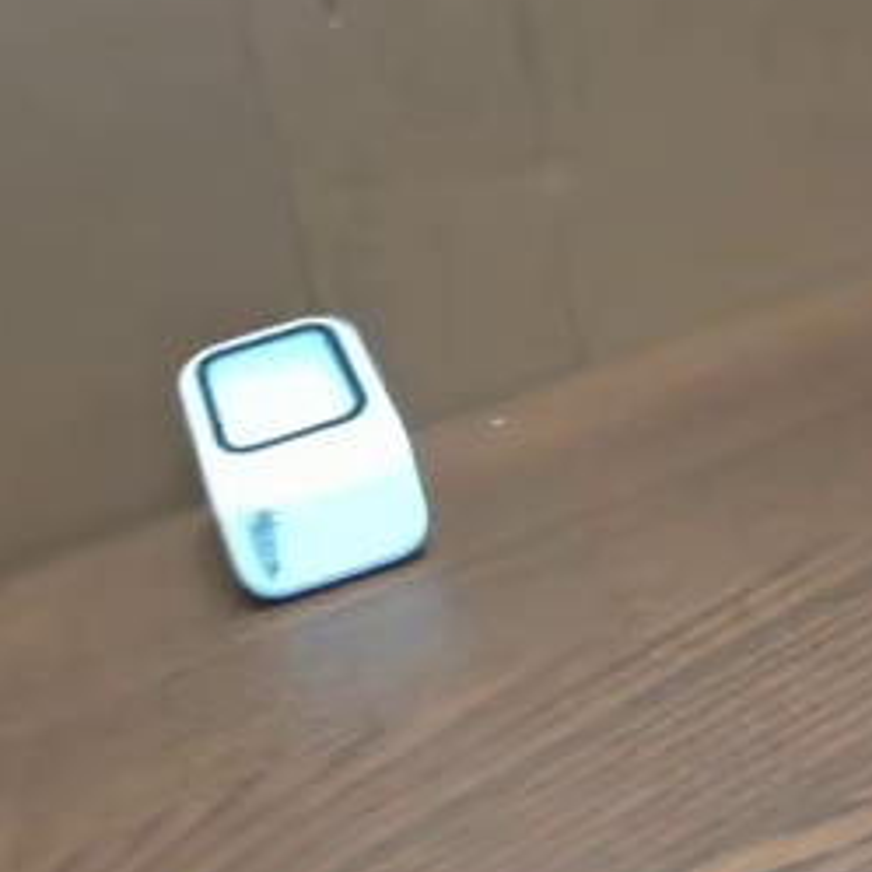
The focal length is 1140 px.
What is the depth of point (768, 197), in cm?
67.1
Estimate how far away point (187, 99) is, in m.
0.56
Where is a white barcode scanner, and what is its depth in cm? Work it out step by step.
Pixel: (302, 446)
Endpoints: (208, 486), (400, 422)
Size in the image = sqrt((400 - 208)^2 + (486 - 422)^2) = 202 px
True size: about 8.9 cm
Depth = focal length * true size / size in the image = 1140 * 8.9 / 202 = 50.2 cm
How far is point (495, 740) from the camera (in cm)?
39.5
